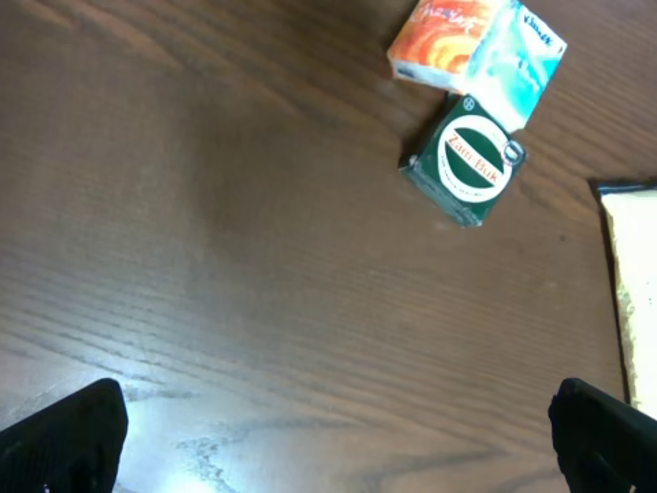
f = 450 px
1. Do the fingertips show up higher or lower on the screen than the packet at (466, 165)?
Lower.
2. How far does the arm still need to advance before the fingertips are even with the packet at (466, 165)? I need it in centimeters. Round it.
21 cm.
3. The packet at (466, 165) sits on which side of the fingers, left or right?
Right.
